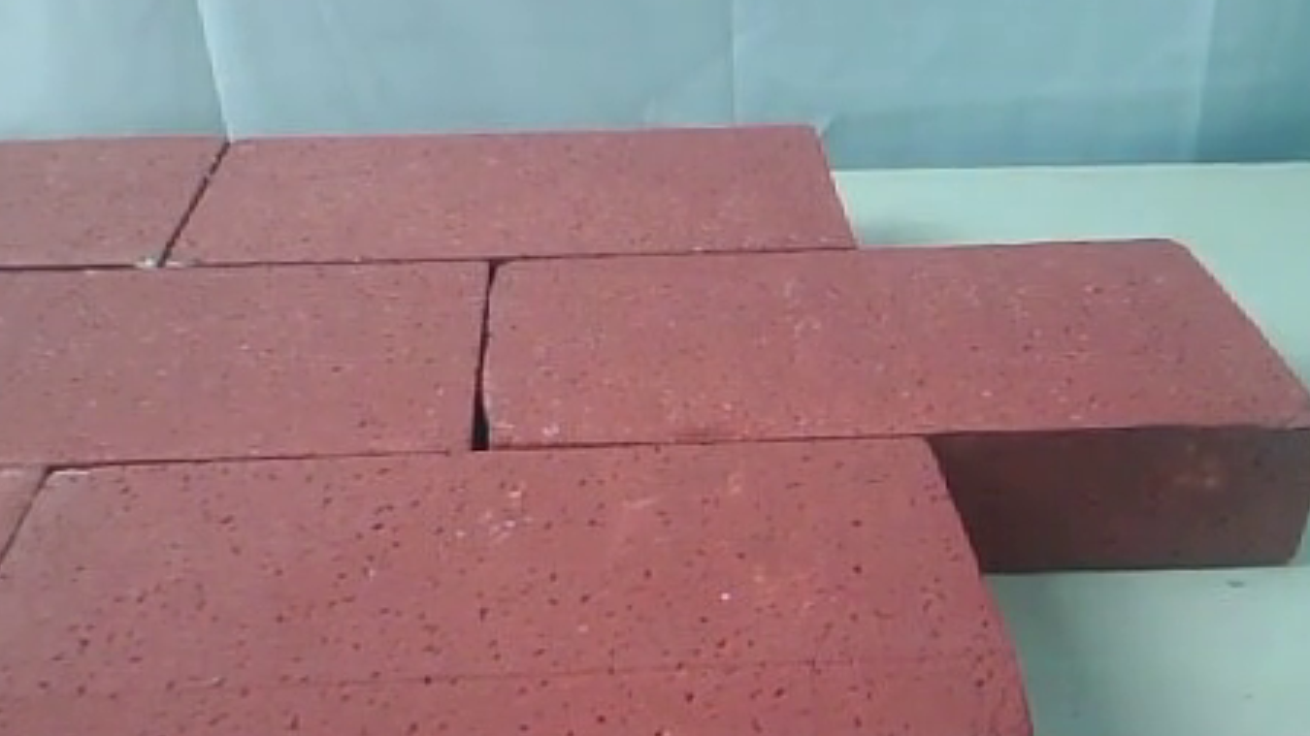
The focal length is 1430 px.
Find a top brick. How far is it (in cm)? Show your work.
Pixel: (662, 187)
Opposite edges: (200, 202), (835, 187)
Span in pixels = √((835 - 200)² + (202 - 187)²) = 635 px
Physical span ≈ 23.3 cm
Distance from the camera = focal length · physical span / span in pixels = 1430 · 23.3 / 635 = 52.5 cm
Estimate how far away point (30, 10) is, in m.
0.68
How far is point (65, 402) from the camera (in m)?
0.41
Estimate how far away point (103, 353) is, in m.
0.44
